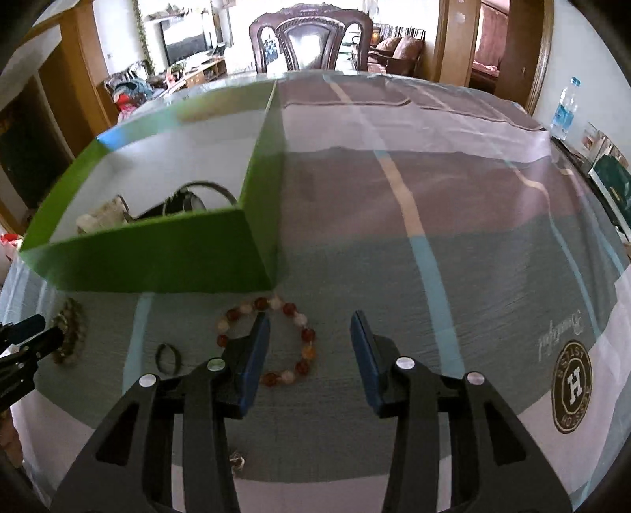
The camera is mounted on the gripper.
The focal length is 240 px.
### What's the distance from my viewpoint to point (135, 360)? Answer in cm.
The depth is 13 cm.

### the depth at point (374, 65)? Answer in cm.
Maybe 193 cm.

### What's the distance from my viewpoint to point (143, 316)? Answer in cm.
Maybe 15 cm.

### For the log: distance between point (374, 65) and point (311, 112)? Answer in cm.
Roughly 253 cm.

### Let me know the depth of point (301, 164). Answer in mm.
Somewhere near 230 mm.

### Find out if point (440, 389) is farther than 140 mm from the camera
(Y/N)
N

